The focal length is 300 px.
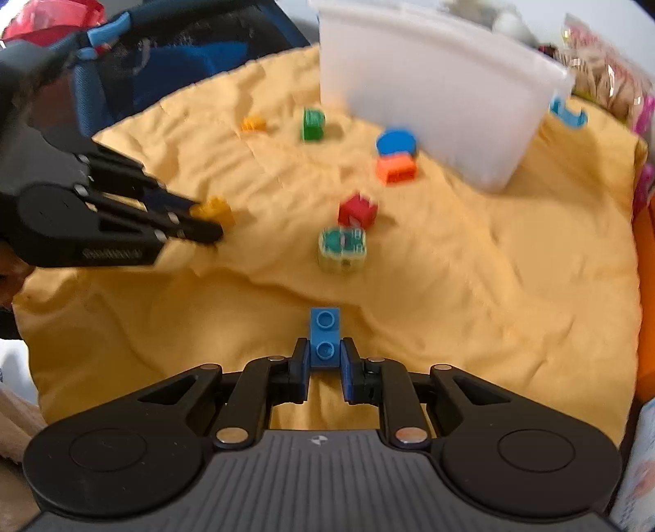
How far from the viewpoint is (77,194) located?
0.117 m

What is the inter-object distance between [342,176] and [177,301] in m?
0.165

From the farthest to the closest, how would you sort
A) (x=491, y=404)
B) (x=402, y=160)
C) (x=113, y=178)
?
(x=402, y=160) > (x=113, y=178) > (x=491, y=404)

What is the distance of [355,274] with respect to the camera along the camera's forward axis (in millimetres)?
199

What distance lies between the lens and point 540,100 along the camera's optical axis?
162mm

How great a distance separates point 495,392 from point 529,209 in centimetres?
25.9

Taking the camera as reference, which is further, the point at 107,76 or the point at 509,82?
the point at 107,76

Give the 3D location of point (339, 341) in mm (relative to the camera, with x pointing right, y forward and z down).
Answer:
(6, 133, 29)

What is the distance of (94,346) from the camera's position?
152mm

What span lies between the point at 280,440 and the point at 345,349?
0.063 metres

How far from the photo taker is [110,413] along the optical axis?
0.055m

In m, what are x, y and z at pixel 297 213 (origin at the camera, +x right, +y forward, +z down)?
(-0.021, 0.227, -0.047)

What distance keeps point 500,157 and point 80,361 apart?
1.182 feet

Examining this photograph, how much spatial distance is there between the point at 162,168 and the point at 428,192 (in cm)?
24.1

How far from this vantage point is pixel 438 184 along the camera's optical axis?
0.255 meters

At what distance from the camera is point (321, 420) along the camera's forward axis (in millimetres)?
145

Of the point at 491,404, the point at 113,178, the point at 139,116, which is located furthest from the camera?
the point at 139,116

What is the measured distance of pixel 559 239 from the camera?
230 millimetres

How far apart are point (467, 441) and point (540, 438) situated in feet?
0.061

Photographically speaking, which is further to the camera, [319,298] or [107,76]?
[107,76]

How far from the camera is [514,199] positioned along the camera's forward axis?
259 mm

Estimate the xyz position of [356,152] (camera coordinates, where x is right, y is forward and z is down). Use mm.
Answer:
(31, 278, -119)

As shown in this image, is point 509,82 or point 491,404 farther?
point 509,82
